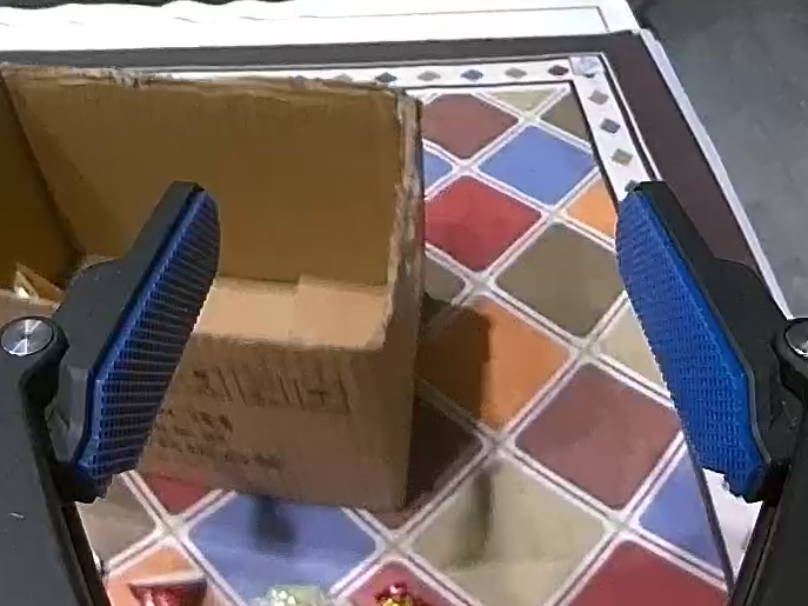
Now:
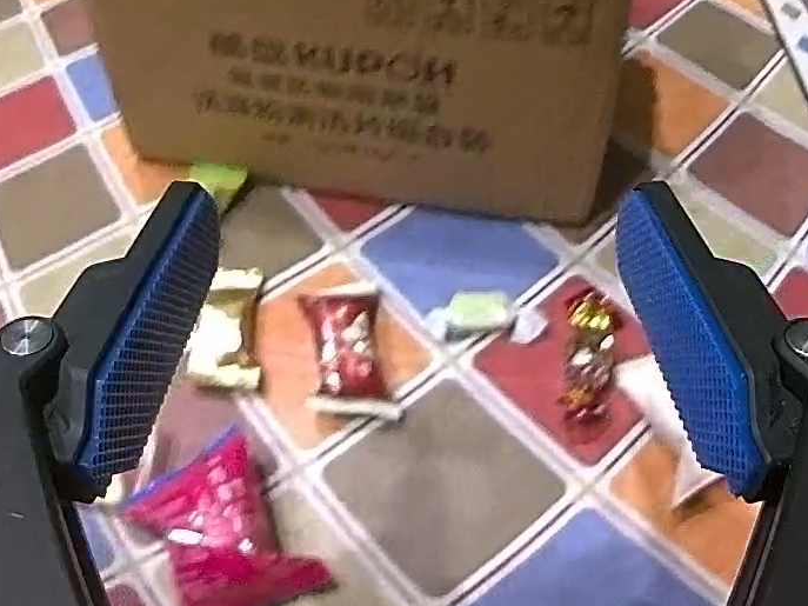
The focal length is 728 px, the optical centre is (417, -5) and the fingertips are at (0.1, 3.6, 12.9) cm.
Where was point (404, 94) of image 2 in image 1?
[190, 429]
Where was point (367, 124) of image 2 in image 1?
[167, 443]
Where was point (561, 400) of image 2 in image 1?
out of view
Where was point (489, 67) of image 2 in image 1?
[260, 420]
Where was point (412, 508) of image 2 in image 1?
out of view
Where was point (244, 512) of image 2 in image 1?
out of view
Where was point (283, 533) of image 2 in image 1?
out of view
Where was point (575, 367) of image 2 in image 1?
out of view
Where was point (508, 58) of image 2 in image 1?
[276, 416]
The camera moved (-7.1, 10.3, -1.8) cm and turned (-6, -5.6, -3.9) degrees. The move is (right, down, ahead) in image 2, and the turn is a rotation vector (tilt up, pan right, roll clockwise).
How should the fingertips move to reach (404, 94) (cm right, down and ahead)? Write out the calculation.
Match in image 1: (190, 429)
Lens distortion: too large to triangulate
Estimated depth ≈ 28.7 cm
Right of the camera = (x − centre x) × depth / focal length = (404 − 417) × 28.7 / 728 = -0.5 cm
Down from the camera = (y − centre y) × depth / focal length = (94 − (-5)) × 28.7 / 728 = 3.9 cm
From the fingertips = (right, down, depth) − fingertips = (-0.5, 3.9, 28.7) − (0.1, 3.6, 12.9) = (-0.6, 0.3, 15.8) cm
Between the fingers? no
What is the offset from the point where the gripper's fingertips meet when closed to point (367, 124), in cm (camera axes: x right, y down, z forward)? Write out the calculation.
Match in image 1: (167, 443)
Lens distortion: too large to triangulate
Estimated depth ≈ 30.2 cm
Right of the camera = (x − centre x) × depth / focal length = (367 − 417) × 30.2 / 728 = -2.1 cm
Down from the camera = (y − centre y) × depth / focal length = (124 − (-5)) × 30.2 / 728 = 5.4 cm
From the fingertips = (right, down, depth) − fingertips = (-2.1, 5.4, 30.2) − (0.1, 3.6, 12.9) = (-2.2, 1.8, 17.3) cm
Between the fingers? no
